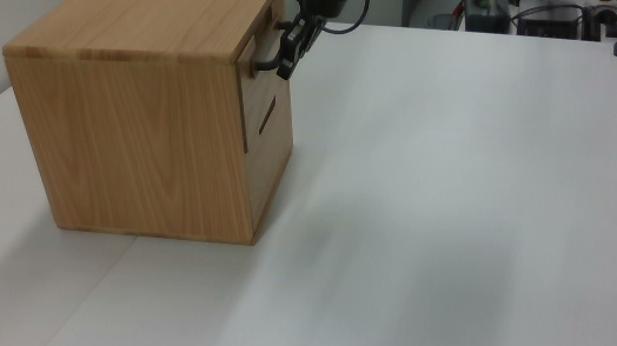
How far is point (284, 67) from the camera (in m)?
1.109
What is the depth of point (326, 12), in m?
1.022
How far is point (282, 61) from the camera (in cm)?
110.5
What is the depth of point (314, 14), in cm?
102.3
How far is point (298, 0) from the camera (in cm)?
102.6
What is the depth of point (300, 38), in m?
1.060
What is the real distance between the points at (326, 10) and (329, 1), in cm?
1.3
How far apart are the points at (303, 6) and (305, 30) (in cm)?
3.4
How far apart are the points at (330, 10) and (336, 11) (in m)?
0.012
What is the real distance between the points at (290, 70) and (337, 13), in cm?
12.2
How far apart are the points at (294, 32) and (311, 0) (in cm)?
5.0
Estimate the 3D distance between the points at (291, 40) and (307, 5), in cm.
5.4
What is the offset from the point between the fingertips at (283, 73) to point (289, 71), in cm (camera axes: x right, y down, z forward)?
0.9, -0.1, -1.6
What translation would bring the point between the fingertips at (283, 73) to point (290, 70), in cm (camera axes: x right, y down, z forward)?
1.1, -0.2, -1.8
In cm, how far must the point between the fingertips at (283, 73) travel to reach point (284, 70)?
2.1
